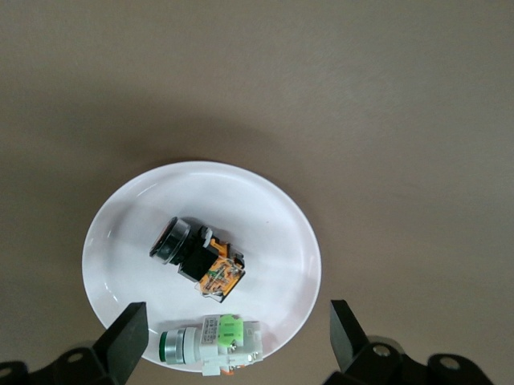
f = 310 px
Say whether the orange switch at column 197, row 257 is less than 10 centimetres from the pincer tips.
yes

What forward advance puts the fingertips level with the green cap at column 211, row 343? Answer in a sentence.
Along where the gripper points, the separation between its tips and the green cap at column 211, row 343 is 7.1 centimetres.

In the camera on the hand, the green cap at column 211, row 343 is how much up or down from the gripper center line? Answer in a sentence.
The gripper-frame vertical offset from the gripper line to the green cap at column 211, row 343 comes out to 6.6 centimetres down.

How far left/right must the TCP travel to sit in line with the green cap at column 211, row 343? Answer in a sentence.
The side-to-side move that centers the gripper on the green cap at column 211, row 343 is 2.5 centimetres to the left.

